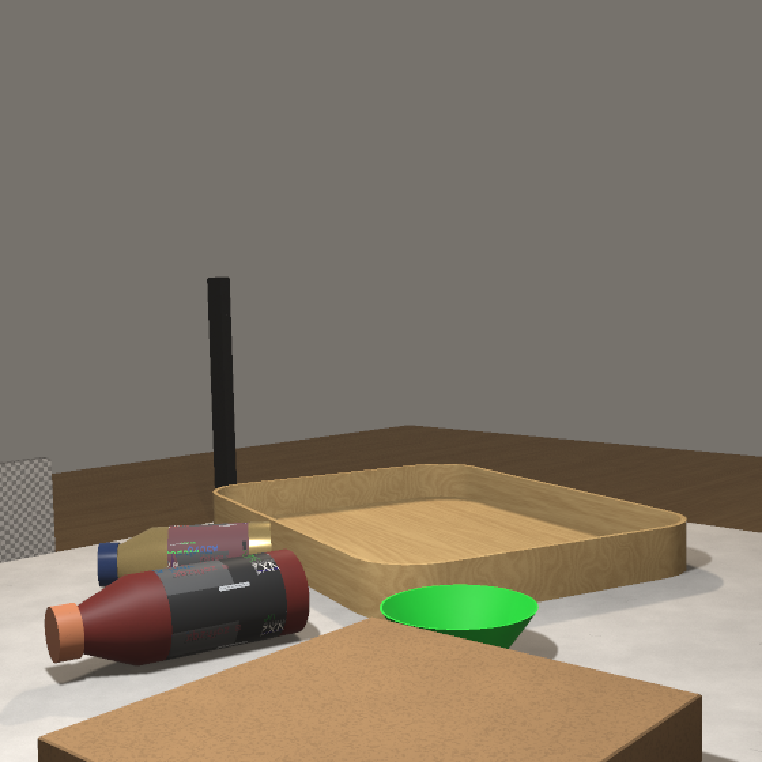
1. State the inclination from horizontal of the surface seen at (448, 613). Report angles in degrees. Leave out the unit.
53
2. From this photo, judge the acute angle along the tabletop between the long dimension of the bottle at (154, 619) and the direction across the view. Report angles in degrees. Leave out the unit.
32
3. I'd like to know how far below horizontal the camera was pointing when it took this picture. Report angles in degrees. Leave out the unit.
4
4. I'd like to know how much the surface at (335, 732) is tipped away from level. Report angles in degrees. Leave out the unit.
0
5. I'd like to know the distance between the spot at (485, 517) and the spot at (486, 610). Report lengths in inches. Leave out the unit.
13
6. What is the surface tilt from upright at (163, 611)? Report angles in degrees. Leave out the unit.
20
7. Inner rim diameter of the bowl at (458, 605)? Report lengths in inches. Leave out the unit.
3
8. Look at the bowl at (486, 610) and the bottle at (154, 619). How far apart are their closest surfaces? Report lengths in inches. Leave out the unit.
2
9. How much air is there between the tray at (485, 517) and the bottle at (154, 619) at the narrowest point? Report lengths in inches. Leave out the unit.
2
